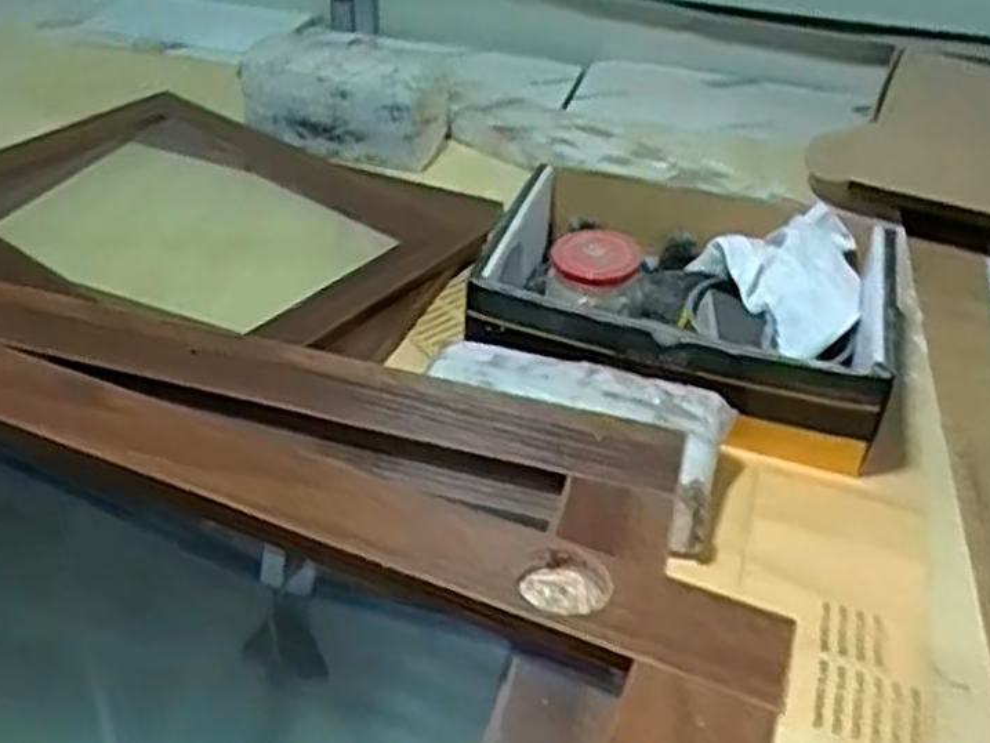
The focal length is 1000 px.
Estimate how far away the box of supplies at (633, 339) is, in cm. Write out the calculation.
Endpoints: (475, 263), (898, 355)
Physical span ≈ 34.6 cm
Apparent span = √((898 - 475)² + (355 - 263)²) = 433 px
Depth = focal length × physical span / apparent span = 1000 × 34.6 / 433 = 79.9 cm
